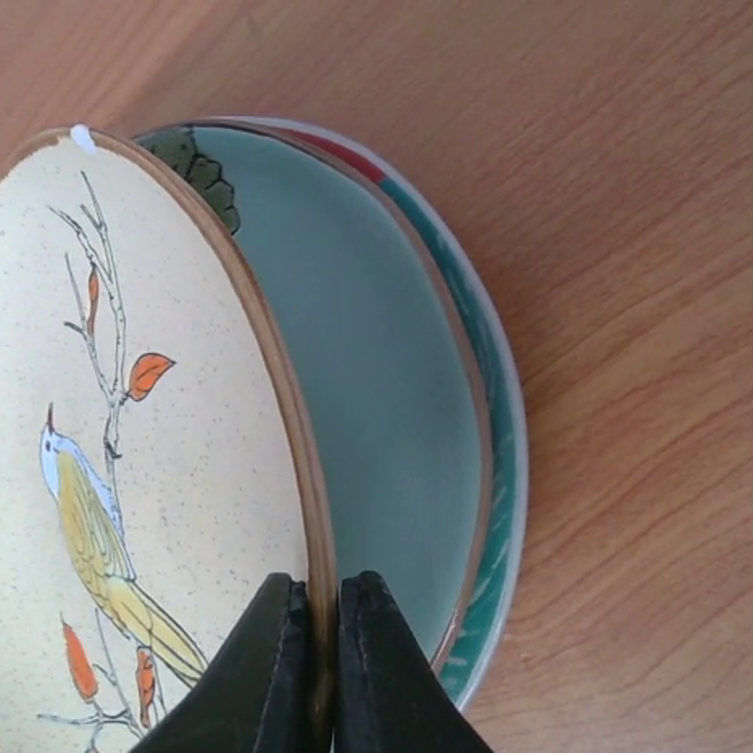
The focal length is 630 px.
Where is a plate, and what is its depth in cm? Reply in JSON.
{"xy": [353, 286], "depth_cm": 15.7}
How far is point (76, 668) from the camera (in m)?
0.189
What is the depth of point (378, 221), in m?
0.154
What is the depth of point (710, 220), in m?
0.152
